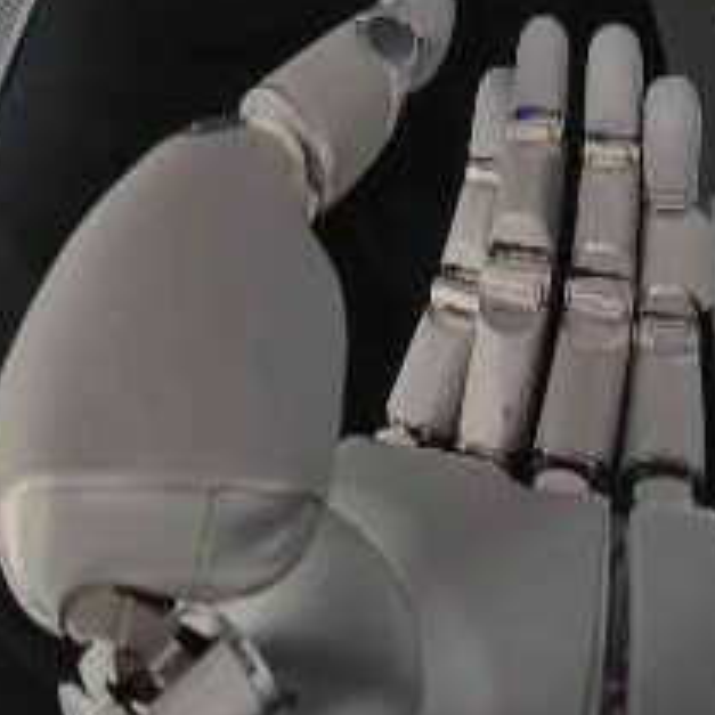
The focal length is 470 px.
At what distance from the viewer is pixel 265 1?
80.0cm

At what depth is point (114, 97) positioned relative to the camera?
3.059ft

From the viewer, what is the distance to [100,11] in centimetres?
99.0

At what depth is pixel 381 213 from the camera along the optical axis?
70.2cm

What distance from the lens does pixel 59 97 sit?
3.327 feet

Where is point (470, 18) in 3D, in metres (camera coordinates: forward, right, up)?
(0.658, 0.191, 0.437)

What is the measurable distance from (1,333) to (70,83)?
0.567 metres

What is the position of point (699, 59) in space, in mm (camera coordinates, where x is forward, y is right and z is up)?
(250, 253, 154)

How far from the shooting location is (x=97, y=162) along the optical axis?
3.069 ft

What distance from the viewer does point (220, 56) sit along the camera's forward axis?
0.829 metres

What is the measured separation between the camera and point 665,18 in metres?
0.291

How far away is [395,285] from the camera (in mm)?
692

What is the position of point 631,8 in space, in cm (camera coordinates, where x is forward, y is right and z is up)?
(56.7, 44.8, 41.5)

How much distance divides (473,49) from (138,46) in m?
0.794
